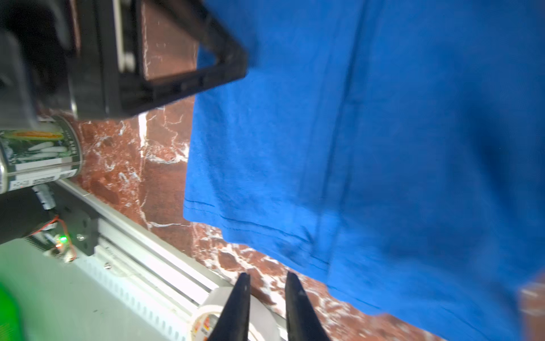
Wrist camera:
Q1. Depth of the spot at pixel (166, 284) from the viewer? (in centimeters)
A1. 23.4 cm, roughly.

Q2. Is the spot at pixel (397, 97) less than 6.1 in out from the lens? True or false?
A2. True.

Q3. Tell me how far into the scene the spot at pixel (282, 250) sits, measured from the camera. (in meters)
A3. It's about 0.158 m away.

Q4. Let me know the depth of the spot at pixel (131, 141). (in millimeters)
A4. I'd say 200 mm.

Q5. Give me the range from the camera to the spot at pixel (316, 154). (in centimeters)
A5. 13.5 cm from the camera.

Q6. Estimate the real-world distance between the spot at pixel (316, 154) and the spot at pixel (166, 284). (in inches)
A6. About 9.2 in apart.

